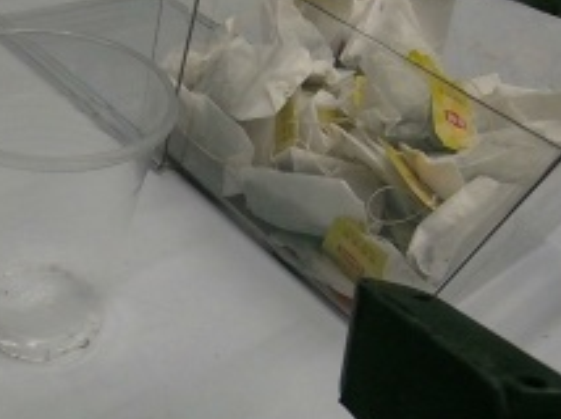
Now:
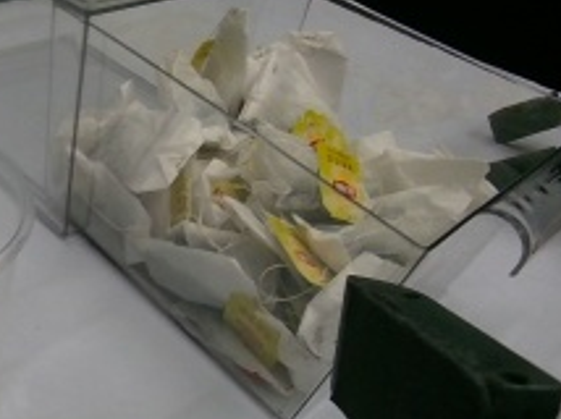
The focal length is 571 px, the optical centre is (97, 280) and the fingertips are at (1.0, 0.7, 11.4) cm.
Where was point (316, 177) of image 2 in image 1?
[429, 106]
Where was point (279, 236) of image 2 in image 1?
[391, 159]
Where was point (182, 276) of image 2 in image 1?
[284, 203]
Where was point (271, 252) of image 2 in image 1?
[378, 178]
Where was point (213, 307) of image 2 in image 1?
[313, 235]
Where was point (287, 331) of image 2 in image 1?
[395, 251]
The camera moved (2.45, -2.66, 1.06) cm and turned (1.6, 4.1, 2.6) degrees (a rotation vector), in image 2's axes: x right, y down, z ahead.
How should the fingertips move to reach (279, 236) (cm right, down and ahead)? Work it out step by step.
In image 1: (391, 159)
Lens distortion: small
With the camera's turn undone = (391, 159) rotated by (-1.6, -4.1, -2.6) degrees = (334, 167)
Parallax in y = 167 - 236 = -69 px
Pixels from centre = 167 - 280 = -113 px
Depth = (focal length * move down - pixels from centre * move ahead) / parallax = (571 * (-2.66) - (-113) * 1.06) / (-69) = (-1518.86 - (-119.78)) / (-69) = -1399.08 / (-69) = 20.3 cm
Right of the camera = (x - centre x) * depth / focal length = (279 - 97) * 20.3 / 571 = 6.5 cm
Down from the camera = (y - centre y) * depth / focal length = (236 - 280) * 20.3 / 571 = -1.6 cm
Offset = (right, down, depth) - fingertips = (6.5, -1.6, 20.3) - (1.0, 0.7, 11.4) = (5.5, -2.3, 8.9) cm
Between the fingers? no
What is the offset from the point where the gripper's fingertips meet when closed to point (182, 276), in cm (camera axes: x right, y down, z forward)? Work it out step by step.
In image 1: (284, 203)
Lens distortion: small
With the camera's turn undone = (284, 203) rotated by (-1.6, -4.1, -2.6) degrees = (236, 213)
Parallax in y = 213 - 276 = -63 px
Pixels from centre = 213 - 280 = -67 px
Depth = (focal length * move down - pixels from centre * move ahead) / parallax = (571 * (-2.66) - (-67) * 1.06) / (-63) = (-1518.86 - (-71.02)) / (-63) = -1447.84 / (-63) = 23.0 cm
Right of the camera = (x - centre x) * depth / focal length = (182 - 97) * 23.0 / 571 = 3.4 cm
Down from the camera = (y - centre y) * depth / focal length = (276 - 280) * 23.0 / 571 = -0.2 cm
Offset = (right, down, depth) - fingertips = (3.4, -0.2, 23.0) - (1.0, 0.7, 11.4) = (2.4, -0.9, 11.6) cm
Between the fingers? no
